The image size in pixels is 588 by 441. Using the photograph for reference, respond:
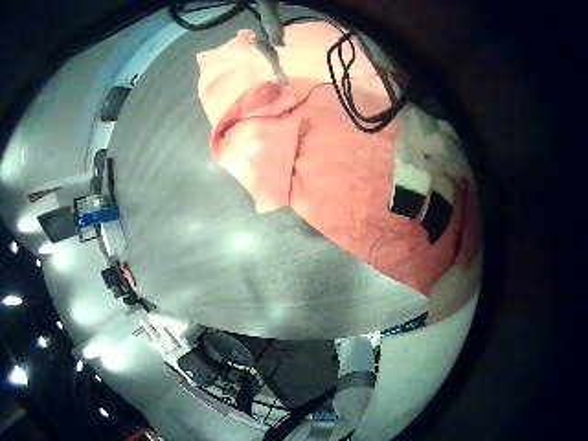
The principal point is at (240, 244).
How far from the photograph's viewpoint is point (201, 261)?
1.065 feet

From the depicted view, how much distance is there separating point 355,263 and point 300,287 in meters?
0.096

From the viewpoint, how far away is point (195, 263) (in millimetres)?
338

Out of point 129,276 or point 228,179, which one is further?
point 129,276

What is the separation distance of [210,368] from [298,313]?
1349mm

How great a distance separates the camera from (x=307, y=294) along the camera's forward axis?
8.32 inches

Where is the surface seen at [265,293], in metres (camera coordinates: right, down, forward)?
(0.051, 0.094, 0.254)

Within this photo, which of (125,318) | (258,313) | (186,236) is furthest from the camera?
(125,318)

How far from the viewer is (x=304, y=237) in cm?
19.0

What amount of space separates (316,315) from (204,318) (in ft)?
1.117

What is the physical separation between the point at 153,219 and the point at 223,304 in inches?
13.24

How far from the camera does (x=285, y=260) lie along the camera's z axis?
0.215m

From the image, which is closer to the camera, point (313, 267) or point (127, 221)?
point (313, 267)

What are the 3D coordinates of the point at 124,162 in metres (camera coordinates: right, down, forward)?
(-0.527, -0.376, 0.446)

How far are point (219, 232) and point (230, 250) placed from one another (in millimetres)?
42

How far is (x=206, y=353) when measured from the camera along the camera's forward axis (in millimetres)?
1123

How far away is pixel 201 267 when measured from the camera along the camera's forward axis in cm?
33.1

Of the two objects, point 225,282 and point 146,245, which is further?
point 146,245

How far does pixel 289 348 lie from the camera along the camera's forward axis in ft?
4.307

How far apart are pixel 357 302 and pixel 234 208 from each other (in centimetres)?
26.3

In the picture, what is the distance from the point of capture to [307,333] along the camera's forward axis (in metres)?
0.231

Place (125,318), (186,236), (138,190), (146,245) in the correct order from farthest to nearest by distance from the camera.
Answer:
(125,318), (146,245), (138,190), (186,236)

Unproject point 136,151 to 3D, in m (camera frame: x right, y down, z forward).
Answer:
(-0.373, -0.340, 0.362)
